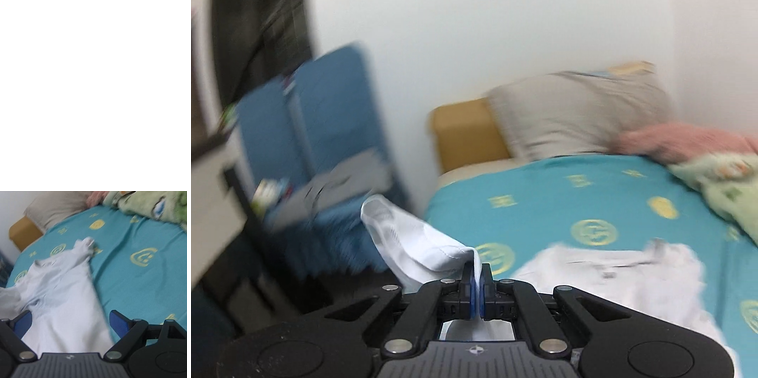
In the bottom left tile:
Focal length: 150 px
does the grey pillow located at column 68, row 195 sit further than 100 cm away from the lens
No.
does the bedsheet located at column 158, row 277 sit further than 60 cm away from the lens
No.
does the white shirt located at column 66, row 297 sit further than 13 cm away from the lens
Yes.
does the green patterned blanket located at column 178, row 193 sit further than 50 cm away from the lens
No.
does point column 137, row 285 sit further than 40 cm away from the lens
No.
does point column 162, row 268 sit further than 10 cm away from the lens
Yes.
